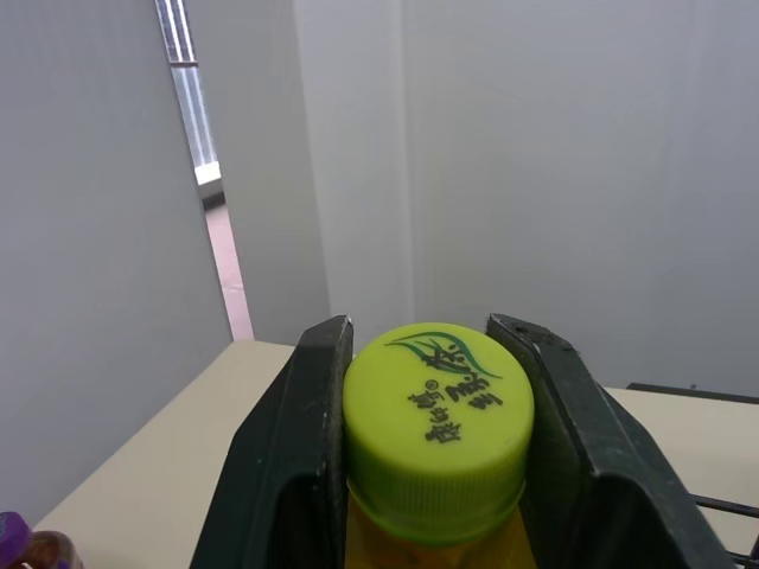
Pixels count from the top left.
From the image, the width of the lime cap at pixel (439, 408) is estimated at 2.7 centimetres.
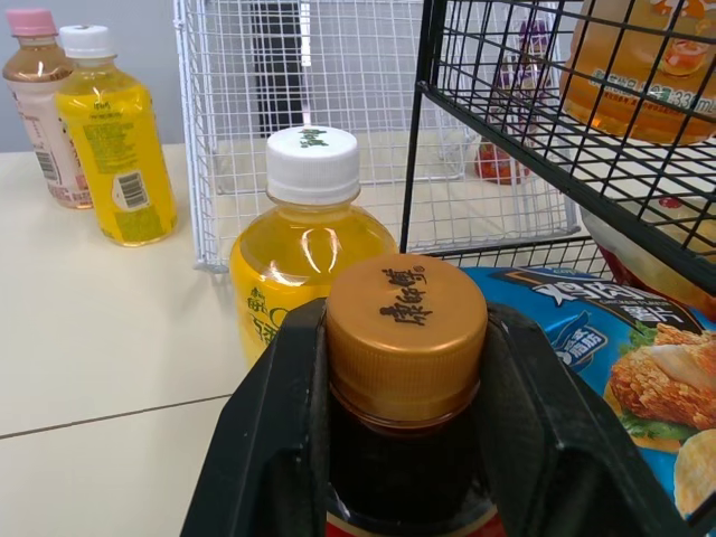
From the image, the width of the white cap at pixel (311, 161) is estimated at 2.8 centimetres.
